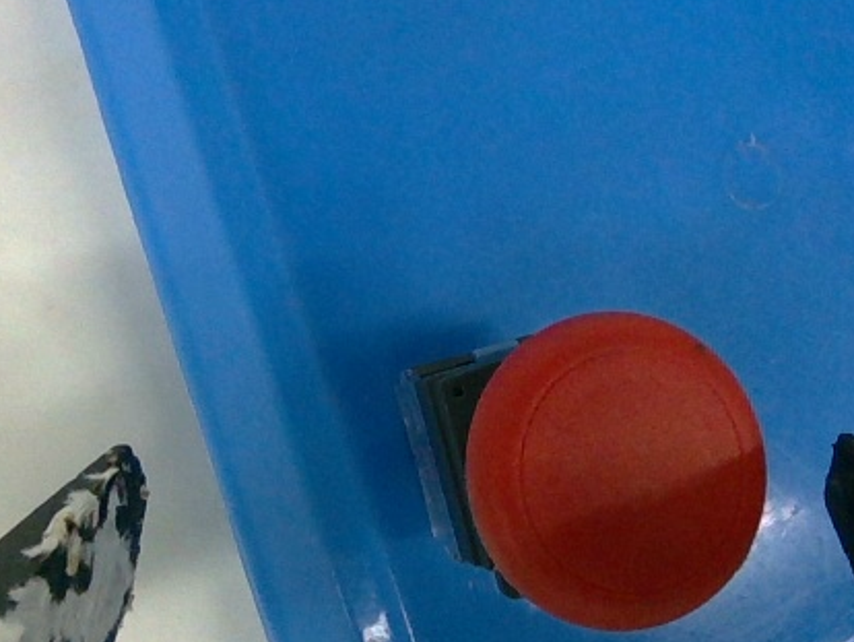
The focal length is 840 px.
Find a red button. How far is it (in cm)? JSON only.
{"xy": [615, 467], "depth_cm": 9.9}
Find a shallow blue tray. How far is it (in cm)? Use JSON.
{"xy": [112, 81], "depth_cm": 14.1}
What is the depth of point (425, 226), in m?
0.18
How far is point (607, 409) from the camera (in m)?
0.10
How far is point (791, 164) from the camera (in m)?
0.20
